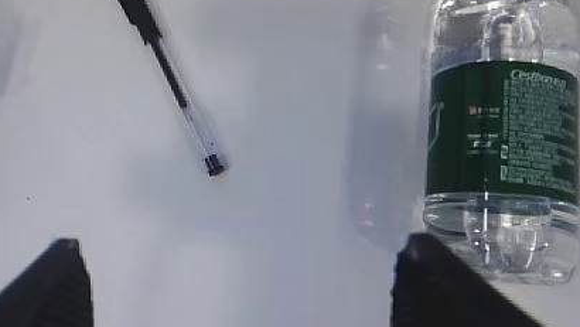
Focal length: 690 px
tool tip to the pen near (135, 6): 28.3 centimetres
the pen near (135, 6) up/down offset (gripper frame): down 3.3 centimetres
